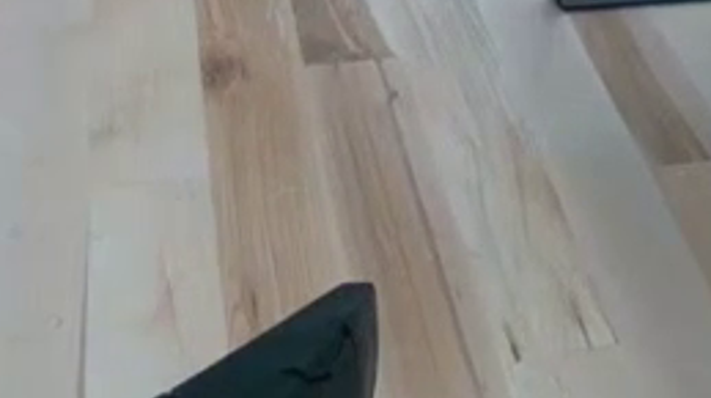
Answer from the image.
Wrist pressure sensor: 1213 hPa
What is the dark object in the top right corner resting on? It is resting on the light wooden surface.
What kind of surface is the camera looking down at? A pale wooden surface made of joined planks
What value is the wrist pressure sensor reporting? 1213 hPa
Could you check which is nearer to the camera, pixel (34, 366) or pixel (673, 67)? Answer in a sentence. Out of pixel (34, 366) and pixel (673, 67), closest to the camera is pixel (34, 366).
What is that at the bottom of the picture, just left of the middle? It is a dark, pointed piece with a black squiggly mark on it, probably the gripper's finger.
